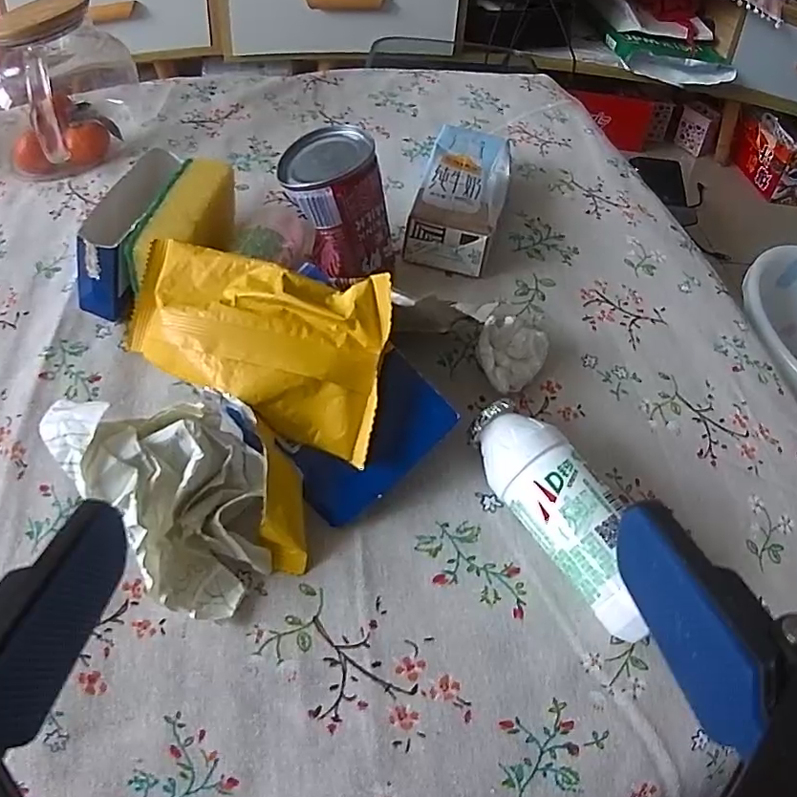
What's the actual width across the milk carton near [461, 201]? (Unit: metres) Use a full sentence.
To grasp the milk carton near [461, 201], the gripper must open about 0.051 metres.
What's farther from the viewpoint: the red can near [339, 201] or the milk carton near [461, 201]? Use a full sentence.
When the red can near [339, 201] and the milk carton near [461, 201] are compared by camera distance, the farther is the milk carton.
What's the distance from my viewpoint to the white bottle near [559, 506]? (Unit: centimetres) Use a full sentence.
Relative to the camera, the white bottle near [559, 506] sits at a depth of 20.9 centimetres.
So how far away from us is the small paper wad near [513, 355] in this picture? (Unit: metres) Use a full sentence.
The estimated depth of the small paper wad near [513, 355] from the camera is 0.279 metres.
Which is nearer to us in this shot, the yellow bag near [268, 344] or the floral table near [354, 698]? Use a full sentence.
Of the floral table near [354, 698] and the yellow bag near [268, 344], the one nearer the lens is the floral table.
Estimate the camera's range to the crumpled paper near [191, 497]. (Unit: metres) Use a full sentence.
Looking through the camera, the crumpled paper near [191, 497] is about 0.209 metres away.
